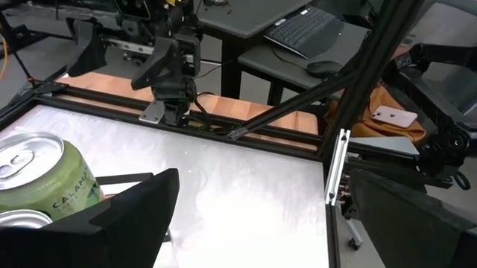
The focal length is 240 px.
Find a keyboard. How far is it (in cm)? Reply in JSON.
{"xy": [302, 30], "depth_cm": 85.4}
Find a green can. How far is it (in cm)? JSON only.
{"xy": [45, 179], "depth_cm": 16.5}
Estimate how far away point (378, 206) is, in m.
0.086
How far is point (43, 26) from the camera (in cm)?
273.4
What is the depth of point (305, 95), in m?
0.451
